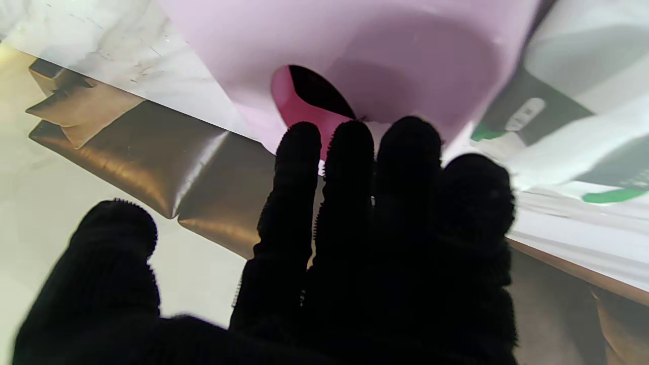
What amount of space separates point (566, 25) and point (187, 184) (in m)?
0.495

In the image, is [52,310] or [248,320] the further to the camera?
[248,320]

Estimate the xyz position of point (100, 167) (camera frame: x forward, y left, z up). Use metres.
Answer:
(0.501, 0.404, 0.037)

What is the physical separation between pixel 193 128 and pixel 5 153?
15.14 inches

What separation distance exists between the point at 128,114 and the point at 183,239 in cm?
29.6

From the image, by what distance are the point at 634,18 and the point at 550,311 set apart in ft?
1.352

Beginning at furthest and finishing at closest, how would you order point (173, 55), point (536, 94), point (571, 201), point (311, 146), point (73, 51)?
point (73, 51)
point (173, 55)
point (571, 201)
point (311, 146)
point (536, 94)

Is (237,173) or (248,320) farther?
(237,173)

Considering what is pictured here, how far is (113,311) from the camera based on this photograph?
2.77 inches

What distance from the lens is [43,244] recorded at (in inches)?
17.82

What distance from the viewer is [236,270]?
16.27 inches

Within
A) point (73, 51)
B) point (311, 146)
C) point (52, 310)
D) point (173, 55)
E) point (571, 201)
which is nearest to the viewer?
point (52, 310)

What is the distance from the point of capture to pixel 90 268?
2.98 inches

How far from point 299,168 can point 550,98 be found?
0.112 metres

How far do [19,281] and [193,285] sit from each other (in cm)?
29.2

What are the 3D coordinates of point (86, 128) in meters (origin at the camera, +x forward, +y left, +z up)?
(0.538, 0.462, 0.115)

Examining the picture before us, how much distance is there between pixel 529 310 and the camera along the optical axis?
362 millimetres

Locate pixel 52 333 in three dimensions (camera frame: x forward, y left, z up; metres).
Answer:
(0.063, 0.062, -0.034)

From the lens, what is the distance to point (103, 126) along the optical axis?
0.537 m

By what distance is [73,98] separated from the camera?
57.1 centimetres

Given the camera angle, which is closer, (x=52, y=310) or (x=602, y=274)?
(x=52, y=310)

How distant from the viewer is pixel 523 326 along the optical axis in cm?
35.7

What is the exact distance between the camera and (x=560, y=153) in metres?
0.115
